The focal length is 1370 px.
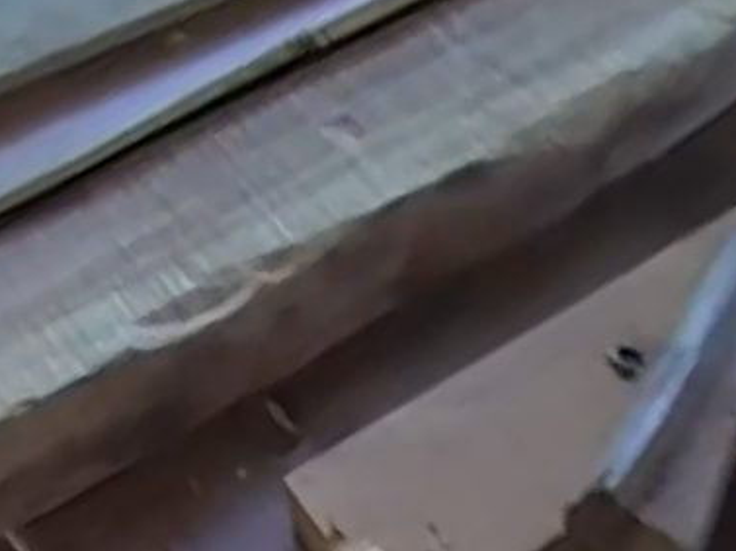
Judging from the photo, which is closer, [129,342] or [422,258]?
[129,342]

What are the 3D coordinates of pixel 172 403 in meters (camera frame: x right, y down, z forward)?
(-0.057, 0.037, 0.403)

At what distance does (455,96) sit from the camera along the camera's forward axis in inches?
18.13

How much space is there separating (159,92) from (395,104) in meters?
0.08

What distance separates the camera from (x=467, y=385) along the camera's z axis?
0.40m

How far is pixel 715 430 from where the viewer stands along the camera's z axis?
0.35m

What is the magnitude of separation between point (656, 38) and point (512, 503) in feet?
0.64

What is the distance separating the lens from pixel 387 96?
0.46 metres

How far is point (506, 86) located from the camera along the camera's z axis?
0.47 meters

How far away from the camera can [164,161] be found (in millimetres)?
444

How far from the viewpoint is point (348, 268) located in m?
0.42

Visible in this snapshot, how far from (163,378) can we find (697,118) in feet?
0.72

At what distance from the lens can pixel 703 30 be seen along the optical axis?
48.3cm

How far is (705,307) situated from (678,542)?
0.07 m

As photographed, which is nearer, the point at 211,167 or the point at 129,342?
the point at 129,342

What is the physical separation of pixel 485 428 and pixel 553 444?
2.0 centimetres

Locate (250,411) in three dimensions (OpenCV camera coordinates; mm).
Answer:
(-36, 42, 426)

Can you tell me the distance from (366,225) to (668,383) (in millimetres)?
113

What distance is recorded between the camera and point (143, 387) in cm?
39.4

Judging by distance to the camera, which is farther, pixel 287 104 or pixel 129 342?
pixel 287 104

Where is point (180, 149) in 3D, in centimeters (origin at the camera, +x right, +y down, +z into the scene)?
(-6.2, -4.2, 44.8)
